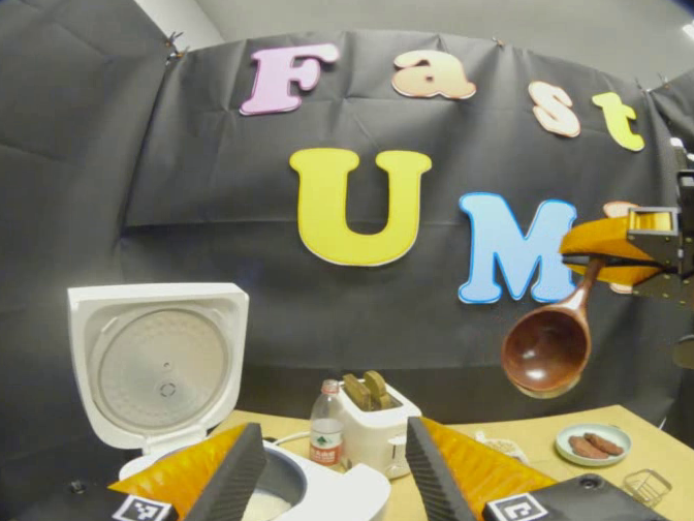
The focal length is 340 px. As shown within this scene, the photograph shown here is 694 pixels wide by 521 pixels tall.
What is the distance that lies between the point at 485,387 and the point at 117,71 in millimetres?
1577

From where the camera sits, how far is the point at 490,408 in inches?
31.77

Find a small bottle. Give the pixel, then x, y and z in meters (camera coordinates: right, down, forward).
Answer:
(326, 426), at (-0.037, 0.370, 0.573)

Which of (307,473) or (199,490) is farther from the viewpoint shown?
(307,473)

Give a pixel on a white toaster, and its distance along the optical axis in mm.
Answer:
(377, 428), 531 mm

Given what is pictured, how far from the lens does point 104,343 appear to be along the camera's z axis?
0.29m

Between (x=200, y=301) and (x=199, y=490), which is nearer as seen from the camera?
(x=199, y=490)

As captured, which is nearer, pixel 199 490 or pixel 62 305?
pixel 199 490

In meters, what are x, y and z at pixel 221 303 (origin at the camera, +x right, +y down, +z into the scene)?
(-0.176, 0.066, 0.434)

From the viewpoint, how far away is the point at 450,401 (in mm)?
813

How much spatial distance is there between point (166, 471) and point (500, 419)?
1002 mm

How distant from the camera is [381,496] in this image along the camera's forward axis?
27.3 centimetres

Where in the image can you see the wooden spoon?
(550, 345)

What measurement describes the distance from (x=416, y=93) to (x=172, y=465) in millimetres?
1050

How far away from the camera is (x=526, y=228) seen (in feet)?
2.70

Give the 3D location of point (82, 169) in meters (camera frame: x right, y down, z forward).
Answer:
(-0.712, -0.304, 0.649)

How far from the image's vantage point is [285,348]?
828 millimetres

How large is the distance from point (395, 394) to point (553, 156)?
0.90 metres

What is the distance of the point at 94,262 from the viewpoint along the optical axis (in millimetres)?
711

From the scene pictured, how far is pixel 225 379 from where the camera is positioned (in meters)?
0.47
